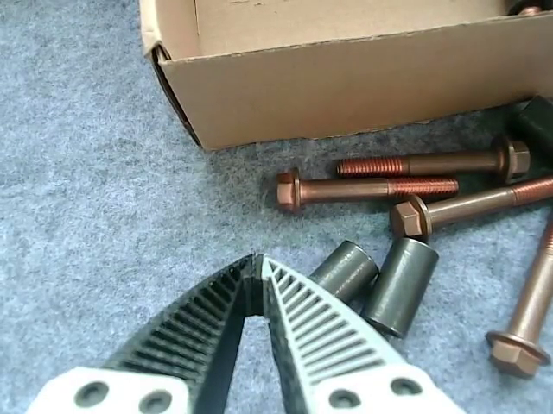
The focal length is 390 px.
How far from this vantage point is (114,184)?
17.5cm

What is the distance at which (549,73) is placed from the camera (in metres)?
0.149

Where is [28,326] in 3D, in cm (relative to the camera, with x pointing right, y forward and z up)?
(-9.9, 15.6, -4.8)

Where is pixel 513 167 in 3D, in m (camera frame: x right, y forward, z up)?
(0.091, 0.151, 0.015)

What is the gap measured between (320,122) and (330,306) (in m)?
0.081

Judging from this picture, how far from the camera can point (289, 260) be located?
159 millimetres

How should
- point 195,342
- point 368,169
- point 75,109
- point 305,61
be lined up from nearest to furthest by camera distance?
point 195,342 < point 305,61 < point 368,169 < point 75,109

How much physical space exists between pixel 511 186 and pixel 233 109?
0.367ft

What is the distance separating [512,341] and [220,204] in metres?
0.119

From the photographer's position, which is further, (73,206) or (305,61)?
(73,206)

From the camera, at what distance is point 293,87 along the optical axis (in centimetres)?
13.2

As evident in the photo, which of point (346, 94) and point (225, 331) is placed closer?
point (225, 331)

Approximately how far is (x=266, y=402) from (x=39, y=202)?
130 millimetres

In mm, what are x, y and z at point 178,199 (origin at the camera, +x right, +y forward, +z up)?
(-43, 171, 3)

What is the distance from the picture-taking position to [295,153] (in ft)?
0.572

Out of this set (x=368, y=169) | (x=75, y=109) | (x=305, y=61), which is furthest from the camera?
(x=75, y=109)

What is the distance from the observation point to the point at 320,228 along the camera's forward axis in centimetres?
16.2

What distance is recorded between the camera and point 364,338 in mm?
89

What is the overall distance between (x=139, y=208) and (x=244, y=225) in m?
0.047

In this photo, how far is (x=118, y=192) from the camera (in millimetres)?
174

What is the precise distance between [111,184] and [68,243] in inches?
1.22

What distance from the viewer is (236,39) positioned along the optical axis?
196 millimetres

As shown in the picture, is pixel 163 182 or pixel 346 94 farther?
pixel 163 182
